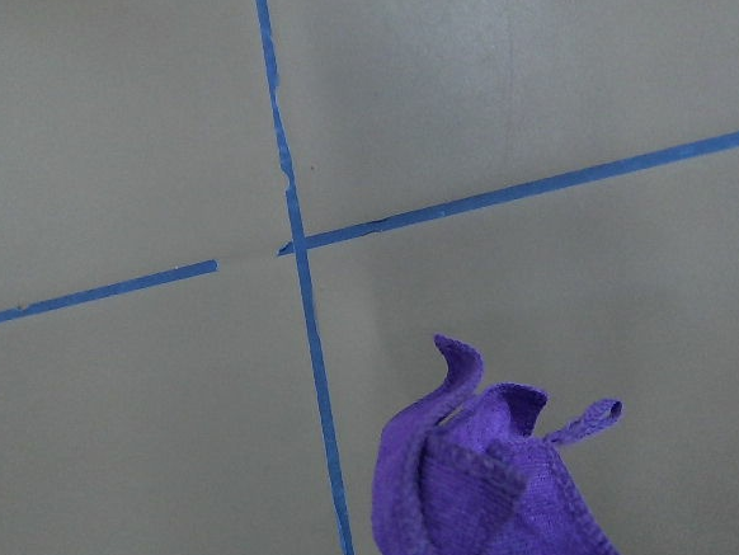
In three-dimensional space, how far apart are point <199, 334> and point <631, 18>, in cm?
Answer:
39.8 centimeters
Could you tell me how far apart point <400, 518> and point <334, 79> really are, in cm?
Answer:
38.0 centimeters
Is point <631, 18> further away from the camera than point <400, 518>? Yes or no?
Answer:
yes
